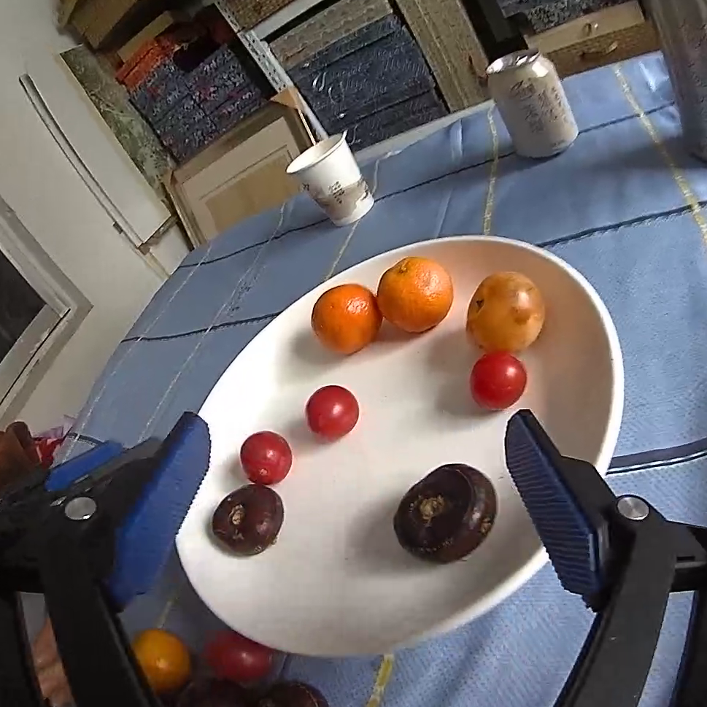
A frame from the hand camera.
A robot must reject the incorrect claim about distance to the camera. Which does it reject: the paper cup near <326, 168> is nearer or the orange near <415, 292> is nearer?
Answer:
the paper cup is nearer
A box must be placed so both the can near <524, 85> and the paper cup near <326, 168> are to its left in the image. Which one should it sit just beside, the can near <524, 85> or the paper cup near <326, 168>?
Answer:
the can
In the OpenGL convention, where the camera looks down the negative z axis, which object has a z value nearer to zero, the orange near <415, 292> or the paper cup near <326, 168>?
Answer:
the orange
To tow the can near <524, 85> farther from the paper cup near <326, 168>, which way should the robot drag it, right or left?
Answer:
right
